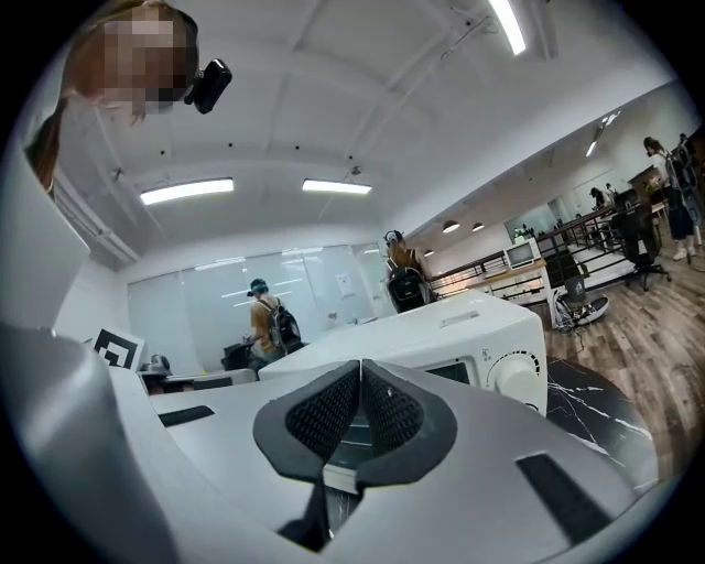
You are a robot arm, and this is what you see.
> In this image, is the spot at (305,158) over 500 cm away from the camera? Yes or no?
No.
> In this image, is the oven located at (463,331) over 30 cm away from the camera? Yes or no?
No.
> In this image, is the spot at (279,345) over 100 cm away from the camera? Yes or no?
Yes.
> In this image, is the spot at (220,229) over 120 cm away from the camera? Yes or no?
Yes.
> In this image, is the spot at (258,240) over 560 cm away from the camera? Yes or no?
No.
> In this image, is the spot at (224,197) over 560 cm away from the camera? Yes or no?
No.
